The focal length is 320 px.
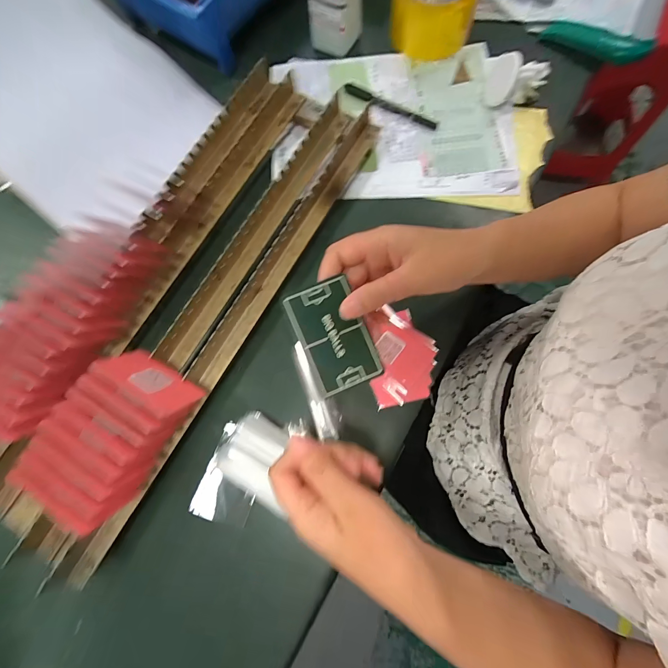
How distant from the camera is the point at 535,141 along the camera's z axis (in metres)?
0.403

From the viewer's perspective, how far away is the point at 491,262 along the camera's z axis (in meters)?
0.256

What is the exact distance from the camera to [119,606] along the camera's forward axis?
31.2cm

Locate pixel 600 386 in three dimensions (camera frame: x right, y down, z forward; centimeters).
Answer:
(17.6, 3.5, 21.1)

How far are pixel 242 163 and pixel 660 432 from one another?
1.460 feet

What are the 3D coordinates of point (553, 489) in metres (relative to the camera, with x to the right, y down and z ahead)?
(0.140, 0.099, 0.204)

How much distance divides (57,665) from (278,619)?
21.2 cm

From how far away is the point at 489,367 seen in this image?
1.276 feet

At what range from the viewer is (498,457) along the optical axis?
0.352m

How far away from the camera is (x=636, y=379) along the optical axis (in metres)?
0.201

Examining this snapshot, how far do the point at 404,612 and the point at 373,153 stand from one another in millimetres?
451

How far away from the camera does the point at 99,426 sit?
26.6 centimetres

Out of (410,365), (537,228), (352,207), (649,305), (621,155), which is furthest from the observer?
(621,155)

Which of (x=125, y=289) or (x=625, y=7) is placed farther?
(x=625, y=7)

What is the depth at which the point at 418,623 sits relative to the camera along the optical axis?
197 mm

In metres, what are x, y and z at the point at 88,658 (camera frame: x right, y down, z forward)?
(-0.231, 0.305, 0.301)

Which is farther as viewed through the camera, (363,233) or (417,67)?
(417,67)

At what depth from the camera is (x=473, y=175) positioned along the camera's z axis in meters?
0.393

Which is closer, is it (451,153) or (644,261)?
(644,261)

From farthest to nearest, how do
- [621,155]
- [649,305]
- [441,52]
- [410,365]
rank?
[621,155], [441,52], [410,365], [649,305]

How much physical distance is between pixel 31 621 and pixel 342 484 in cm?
36.6

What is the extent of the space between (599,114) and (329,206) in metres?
1.301

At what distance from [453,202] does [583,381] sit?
258mm
